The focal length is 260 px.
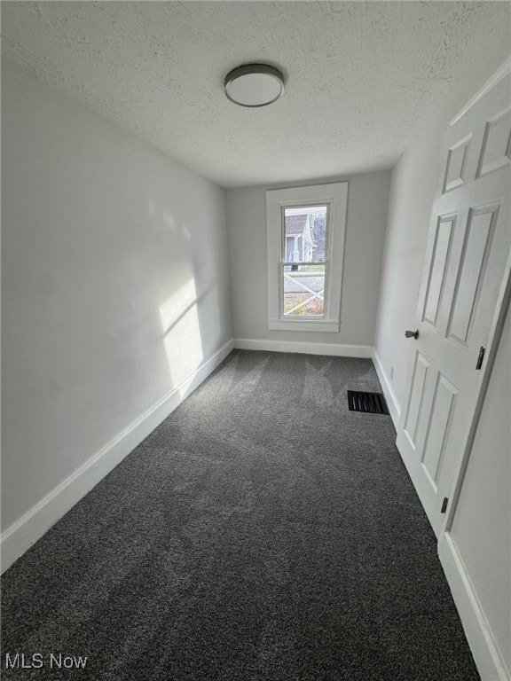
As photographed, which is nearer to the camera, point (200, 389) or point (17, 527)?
point (17, 527)

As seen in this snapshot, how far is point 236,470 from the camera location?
1.83 m

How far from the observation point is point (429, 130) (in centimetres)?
179

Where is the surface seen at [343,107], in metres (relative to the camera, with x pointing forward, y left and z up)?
(1.62, -0.54, 1.43)

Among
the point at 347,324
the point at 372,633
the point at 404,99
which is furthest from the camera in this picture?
the point at 347,324

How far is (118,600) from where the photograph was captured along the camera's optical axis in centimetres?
115

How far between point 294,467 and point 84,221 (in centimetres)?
207

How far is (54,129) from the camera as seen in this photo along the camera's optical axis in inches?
54.4

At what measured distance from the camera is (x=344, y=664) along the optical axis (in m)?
0.95

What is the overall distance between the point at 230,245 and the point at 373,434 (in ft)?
9.49

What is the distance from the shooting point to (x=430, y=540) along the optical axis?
1349 mm

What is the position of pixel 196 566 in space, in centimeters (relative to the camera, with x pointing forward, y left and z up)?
(127, 28, -109)

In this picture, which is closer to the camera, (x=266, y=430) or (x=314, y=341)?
(x=266, y=430)

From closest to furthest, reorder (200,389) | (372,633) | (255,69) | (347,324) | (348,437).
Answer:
(372,633) → (255,69) → (348,437) → (200,389) → (347,324)

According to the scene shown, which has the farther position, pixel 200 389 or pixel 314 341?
pixel 314 341

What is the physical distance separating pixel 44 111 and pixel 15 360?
4.13ft

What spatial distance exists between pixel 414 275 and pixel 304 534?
192cm

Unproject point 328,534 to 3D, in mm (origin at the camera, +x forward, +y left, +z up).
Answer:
(1398, -388, -1028)

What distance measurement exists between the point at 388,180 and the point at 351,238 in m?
0.68

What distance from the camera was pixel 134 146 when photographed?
190 cm

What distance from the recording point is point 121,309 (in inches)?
74.0

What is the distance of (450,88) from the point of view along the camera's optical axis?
145 cm

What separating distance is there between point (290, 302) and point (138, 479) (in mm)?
2832
